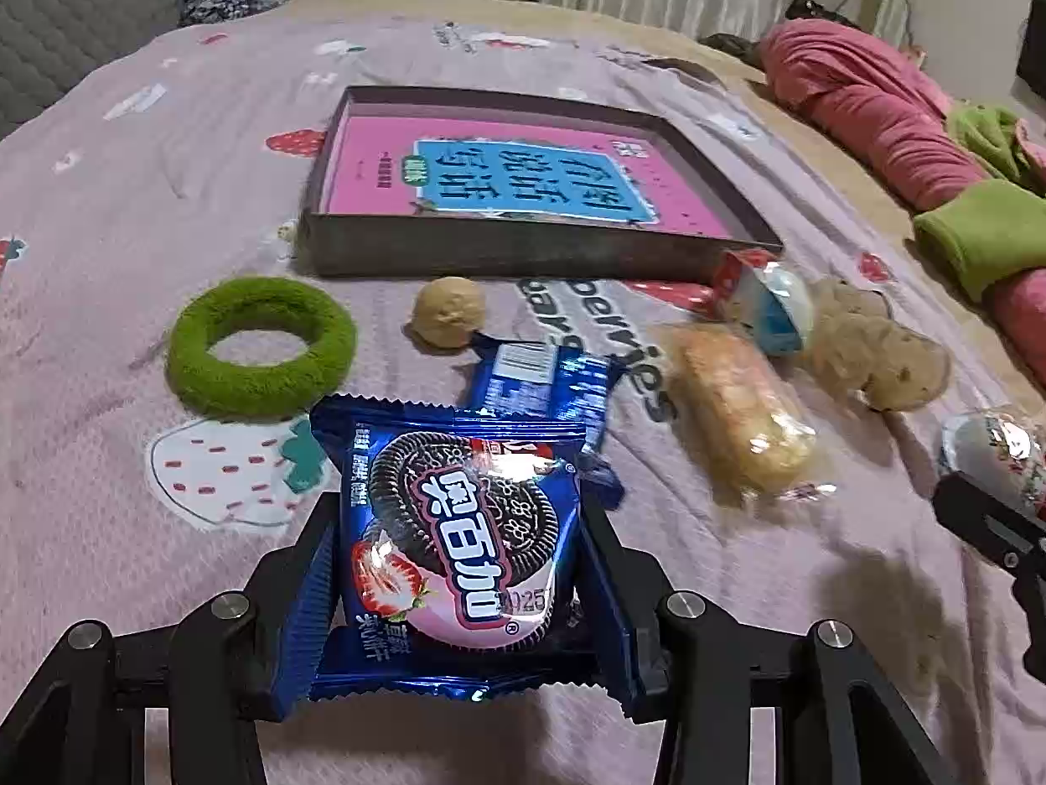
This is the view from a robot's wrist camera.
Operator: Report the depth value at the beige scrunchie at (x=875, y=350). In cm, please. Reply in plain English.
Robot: The beige scrunchie at (x=875, y=350) lies at roughly 19.9 cm from the camera.
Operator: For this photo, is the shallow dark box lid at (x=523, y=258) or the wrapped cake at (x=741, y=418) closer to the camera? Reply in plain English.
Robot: Depth-wise, of the shallow dark box lid at (x=523, y=258) and the wrapped cake at (x=741, y=418), the nearer is the wrapped cake.
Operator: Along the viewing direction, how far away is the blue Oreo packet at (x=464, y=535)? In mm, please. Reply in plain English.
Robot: The distance from the camera to the blue Oreo packet at (x=464, y=535) is 98 mm.
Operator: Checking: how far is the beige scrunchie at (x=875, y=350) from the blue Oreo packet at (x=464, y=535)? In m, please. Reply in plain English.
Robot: The real-world distance between the beige scrunchie at (x=875, y=350) and the blue Oreo packet at (x=464, y=535) is approximately 0.234 m.
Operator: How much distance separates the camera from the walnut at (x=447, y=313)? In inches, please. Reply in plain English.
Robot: In this image, the depth of the walnut at (x=447, y=313) is roughly 9.2 in.
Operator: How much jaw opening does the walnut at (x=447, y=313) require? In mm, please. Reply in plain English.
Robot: The physical width of the walnut at (x=447, y=313) comes out to 34 mm.
